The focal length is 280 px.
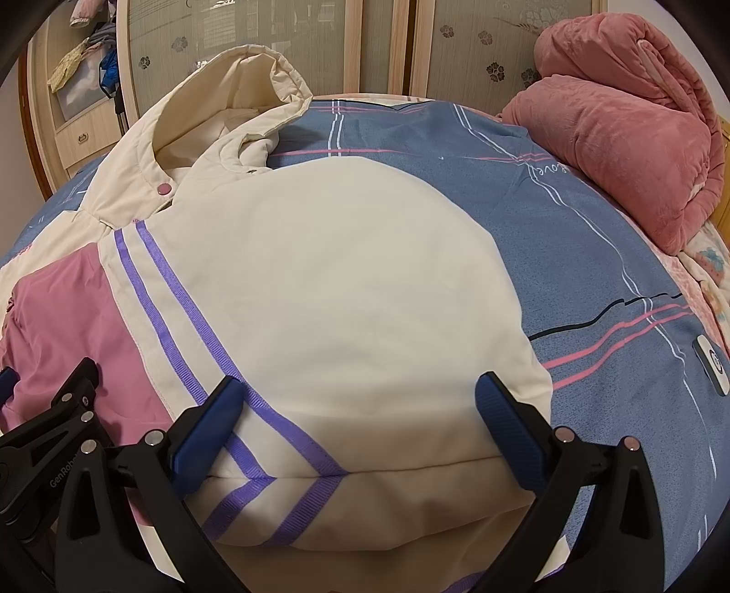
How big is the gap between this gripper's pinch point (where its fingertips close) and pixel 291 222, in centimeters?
8.4

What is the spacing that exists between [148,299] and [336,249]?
11.2 centimetres

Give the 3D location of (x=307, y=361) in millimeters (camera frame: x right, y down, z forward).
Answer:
(-21, 26, 111)

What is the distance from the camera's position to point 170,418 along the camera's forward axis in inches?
3.91

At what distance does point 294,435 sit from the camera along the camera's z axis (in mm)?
94

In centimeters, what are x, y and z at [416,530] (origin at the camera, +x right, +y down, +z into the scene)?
(2.1, 8.6, 7.5)

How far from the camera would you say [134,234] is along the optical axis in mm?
143

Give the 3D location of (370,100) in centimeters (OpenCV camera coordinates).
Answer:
(2.8, -54.6, 63.9)

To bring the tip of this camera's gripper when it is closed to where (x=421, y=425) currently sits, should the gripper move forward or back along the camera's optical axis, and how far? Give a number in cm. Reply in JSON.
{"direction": "back", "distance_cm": 3.4}

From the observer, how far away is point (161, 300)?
12.6 cm

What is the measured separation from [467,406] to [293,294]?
8.9 cm

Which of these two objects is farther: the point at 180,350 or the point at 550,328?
the point at 550,328

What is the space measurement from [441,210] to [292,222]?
0.079 metres

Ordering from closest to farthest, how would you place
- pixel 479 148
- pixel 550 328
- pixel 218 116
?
pixel 550 328, pixel 218 116, pixel 479 148

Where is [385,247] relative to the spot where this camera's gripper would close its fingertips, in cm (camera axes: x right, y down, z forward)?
(1.1, -6.0, 0.2)

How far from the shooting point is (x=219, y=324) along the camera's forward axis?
0.396 ft

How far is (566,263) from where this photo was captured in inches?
8.37

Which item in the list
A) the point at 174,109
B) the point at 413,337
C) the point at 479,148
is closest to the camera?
the point at 413,337

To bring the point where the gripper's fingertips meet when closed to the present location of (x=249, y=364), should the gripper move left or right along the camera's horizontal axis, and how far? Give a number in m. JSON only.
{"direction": "left", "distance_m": 0.049}

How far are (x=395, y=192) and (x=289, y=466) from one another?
140 millimetres

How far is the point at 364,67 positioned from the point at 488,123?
19.31 inches

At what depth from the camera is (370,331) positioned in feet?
0.378

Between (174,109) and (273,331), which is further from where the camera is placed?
(174,109)

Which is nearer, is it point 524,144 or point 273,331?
point 273,331

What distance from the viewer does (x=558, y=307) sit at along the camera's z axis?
17.6 cm

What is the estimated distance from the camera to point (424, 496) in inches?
3.21

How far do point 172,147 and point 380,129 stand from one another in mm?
357
